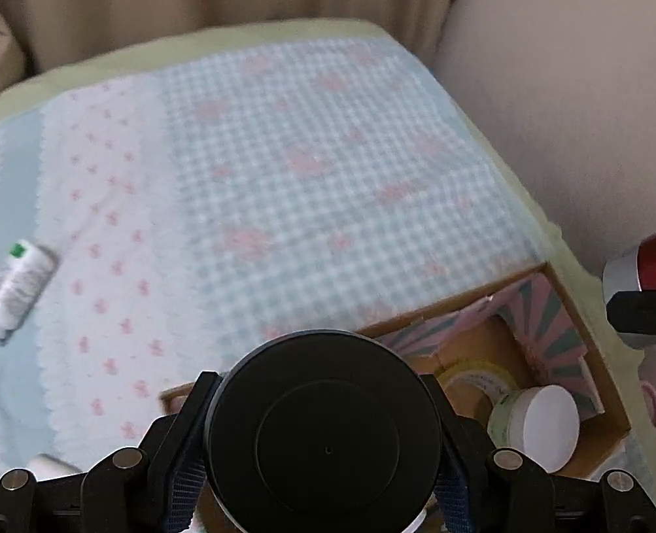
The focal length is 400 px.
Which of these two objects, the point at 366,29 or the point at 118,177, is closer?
the point at 118,177

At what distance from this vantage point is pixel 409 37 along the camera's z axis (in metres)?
0.72

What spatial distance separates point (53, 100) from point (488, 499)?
0.62 metres

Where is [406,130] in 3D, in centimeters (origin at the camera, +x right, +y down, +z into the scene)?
(9.7, -16.8, 47.0)

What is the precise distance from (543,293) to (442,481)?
0.851ft

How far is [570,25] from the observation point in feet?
1.46

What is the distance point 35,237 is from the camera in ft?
1.13

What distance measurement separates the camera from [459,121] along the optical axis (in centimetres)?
49.2

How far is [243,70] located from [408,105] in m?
0.23

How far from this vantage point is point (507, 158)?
0.68m

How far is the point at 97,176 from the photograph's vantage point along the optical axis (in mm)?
388

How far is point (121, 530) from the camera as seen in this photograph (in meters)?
0.05

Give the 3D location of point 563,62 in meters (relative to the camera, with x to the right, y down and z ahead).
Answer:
(0.366, -0.321, 0.488)

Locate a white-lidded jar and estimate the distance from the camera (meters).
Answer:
(538, 426), 0.235 meters

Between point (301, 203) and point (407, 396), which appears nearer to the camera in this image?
point (407, 396)

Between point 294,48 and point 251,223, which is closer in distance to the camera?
point 251,223

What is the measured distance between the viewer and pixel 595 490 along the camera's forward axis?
0.203 ft

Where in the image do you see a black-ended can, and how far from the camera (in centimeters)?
(326, 449), 7.8 centimeters

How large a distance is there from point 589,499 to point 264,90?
0.52 m
